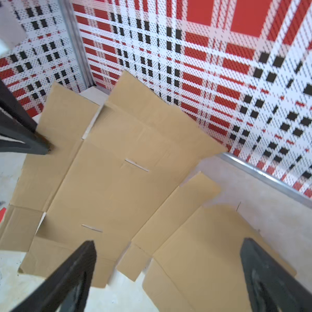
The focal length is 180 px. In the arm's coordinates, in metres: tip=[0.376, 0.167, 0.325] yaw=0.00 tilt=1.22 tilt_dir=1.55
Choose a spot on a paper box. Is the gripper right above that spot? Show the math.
Paper box: at (118, 175)
Going straight down, the gripper lands at: (158, 303)
Error right in the image: about -0.061 m
Error up in the image: about 0.121 m
Image right, in the arm's axes = (cos(yaw), sin(yaw)) = (cos(0.00), sin(0.00)) = (1.000, 0.000)
Image up, in the arm's axes = (-sin(yaw), cos(yaw)) = (0.000, 1.000)
Move = error right * image right + error up * image up = -0.061 * (1.000, 0.000) + 0.121 * (0.000, 1.000) = (-0.061, 0.121) m
New position = tip + move = (0.376, 0.167) + (-0.061, 0.121) = (0.315, 0.288) m
Distance to move = sqrt((-0.061)^2 + 0.121^2) = 0.136 m
Lined up (within 0.02 m)? 0.136 >= 0.02, so no
